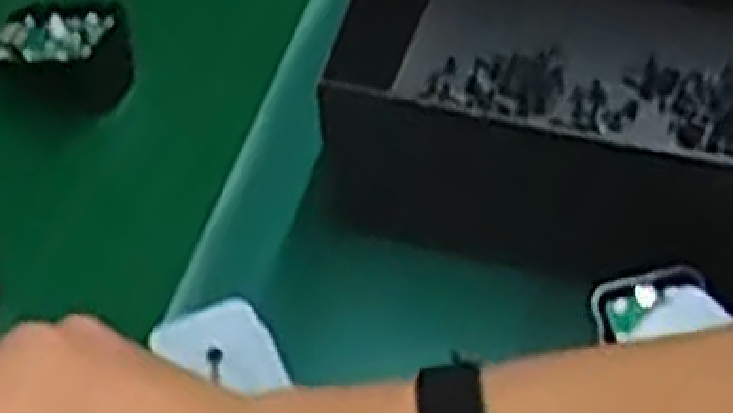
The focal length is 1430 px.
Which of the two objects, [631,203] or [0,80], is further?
[0,80]

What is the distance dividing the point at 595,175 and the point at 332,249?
4.78 inches

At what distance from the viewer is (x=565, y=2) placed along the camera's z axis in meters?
0.695

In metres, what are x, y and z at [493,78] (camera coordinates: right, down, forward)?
(0.060, -0.061, 0.678)

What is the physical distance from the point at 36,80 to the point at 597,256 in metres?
0.272

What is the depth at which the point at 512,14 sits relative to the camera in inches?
27.31

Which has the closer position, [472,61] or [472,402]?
[472,402]

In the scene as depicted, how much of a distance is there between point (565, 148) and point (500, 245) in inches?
2.63

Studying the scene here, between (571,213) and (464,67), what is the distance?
147 millimetres

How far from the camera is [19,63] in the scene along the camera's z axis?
669mm

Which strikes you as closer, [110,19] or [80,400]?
[80,400]

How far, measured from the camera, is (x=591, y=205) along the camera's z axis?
22.06 inches

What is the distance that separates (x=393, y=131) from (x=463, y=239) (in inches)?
2.40

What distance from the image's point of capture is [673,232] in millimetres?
557

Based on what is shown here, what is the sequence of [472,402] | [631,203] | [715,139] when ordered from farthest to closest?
[715,139] > [631,203] > [472,402]

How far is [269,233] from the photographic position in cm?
59.8

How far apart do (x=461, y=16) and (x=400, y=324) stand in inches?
6.90

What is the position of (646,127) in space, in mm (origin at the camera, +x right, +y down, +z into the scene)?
(127, -36, 644)

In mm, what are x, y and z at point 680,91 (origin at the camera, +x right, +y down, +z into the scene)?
(146, -53, 662)

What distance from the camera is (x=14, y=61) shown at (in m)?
0.676

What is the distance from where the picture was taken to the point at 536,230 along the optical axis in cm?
57.9

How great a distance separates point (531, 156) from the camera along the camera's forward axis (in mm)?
550

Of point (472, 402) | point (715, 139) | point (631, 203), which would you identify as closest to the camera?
point (472, 402)
